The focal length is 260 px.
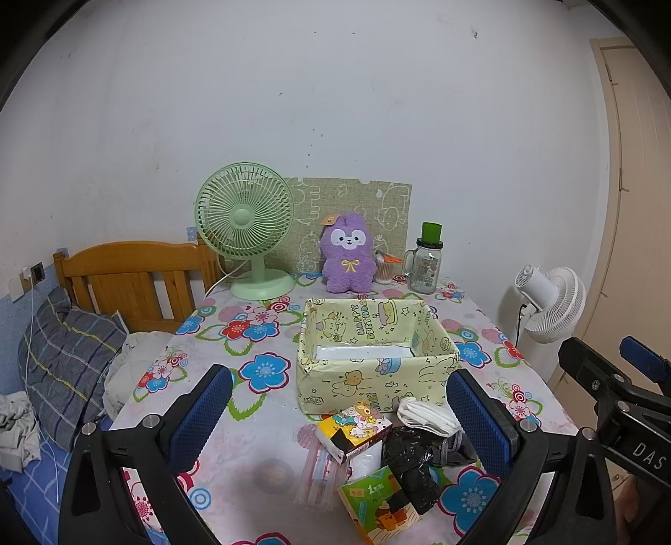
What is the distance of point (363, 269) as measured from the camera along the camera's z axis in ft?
2.127

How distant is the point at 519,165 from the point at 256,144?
0.860m

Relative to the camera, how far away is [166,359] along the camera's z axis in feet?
1.226

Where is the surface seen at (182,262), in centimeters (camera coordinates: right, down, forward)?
(-49.0, -9.5, 70.4)

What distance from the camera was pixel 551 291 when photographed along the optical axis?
2.110 feet

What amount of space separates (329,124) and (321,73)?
6.71 inches

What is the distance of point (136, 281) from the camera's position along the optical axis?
2.366 ft

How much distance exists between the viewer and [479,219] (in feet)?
2.403

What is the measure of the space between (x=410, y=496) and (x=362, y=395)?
0.445 ft

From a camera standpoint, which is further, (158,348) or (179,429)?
(158,348)

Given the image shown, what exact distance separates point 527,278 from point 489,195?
29.7cm

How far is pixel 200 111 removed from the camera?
1.774 feet

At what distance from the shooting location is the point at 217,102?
53.8 cm

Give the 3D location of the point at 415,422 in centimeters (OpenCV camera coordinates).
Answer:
(8.3, 13.9, 24.2)

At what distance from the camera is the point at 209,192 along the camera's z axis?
455 millimetres

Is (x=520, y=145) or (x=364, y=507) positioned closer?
(x=364, y=507)

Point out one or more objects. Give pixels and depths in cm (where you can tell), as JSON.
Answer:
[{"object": "clear packet", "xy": [321, 472]}, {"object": "crumpled black bag", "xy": [413, 465], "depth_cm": 20.4}, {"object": "toothpick pot", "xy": [385, 268], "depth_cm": 70.0}, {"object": "wooden headboard", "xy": [134, 281], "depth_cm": 72.0}, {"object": "green lid", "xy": [431, 232], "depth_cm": 61.2}, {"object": "white standing fan", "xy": [545, 302], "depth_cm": 65.6}]

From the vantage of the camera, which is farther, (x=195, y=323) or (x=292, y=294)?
(x=292, y=294)
